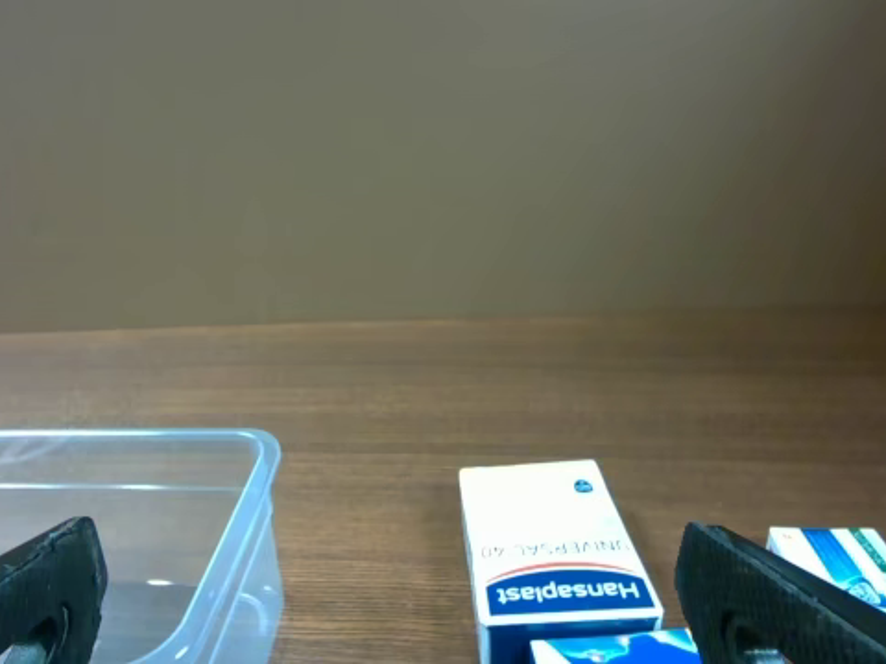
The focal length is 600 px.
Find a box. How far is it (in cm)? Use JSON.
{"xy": [556, 572], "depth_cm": 27.9}
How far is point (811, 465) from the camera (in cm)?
38.9
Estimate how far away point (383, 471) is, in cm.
41.3
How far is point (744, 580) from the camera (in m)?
0.08
